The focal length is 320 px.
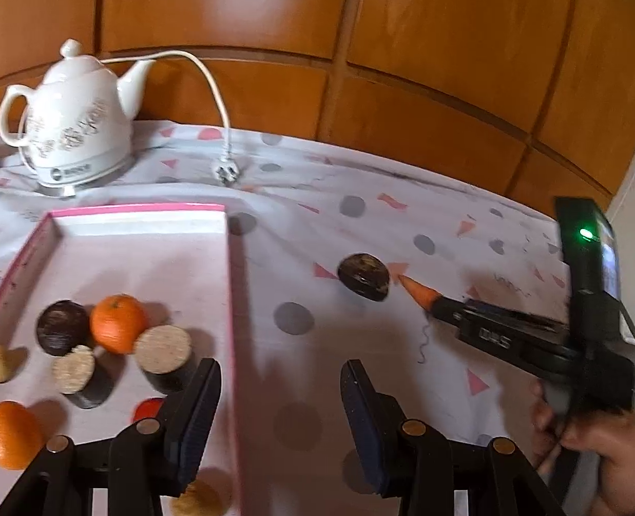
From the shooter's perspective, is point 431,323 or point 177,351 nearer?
point 177,351

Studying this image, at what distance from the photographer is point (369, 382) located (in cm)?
10.0

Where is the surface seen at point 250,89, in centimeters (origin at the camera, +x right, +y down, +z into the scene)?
(-9.4, -25.8, 42.2)

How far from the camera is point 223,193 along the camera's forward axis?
1.032ft

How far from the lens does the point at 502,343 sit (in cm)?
15.1

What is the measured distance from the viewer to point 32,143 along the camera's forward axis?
24.8cm

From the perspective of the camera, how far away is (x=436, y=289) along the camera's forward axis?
313 mm

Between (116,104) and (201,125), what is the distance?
14.1 cm

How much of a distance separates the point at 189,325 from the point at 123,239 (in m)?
0.12

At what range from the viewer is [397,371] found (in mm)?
222

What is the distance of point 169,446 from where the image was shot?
0.06 m

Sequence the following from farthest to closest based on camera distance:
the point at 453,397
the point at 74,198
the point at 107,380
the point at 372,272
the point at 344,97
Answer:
the point at 344,97 > the point at 74,198 > the point at 372,272 > the point at 453,397 > the point at 107,380

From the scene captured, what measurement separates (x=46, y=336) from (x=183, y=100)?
0.41 metres

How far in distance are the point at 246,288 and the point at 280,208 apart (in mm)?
113

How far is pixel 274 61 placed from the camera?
0.40m

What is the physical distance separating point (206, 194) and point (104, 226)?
0.11 meters

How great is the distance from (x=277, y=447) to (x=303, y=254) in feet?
0.58

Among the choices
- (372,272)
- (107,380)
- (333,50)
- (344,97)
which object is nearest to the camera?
(107,380)

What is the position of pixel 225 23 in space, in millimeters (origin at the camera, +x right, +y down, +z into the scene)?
(-118, -343, 349)

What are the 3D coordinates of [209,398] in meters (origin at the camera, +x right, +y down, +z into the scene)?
(-0.034, 0.045, 0.091)

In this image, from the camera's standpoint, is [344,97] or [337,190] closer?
[337,190]

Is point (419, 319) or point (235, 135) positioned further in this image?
point (235, 135)

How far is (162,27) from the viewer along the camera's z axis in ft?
1.10
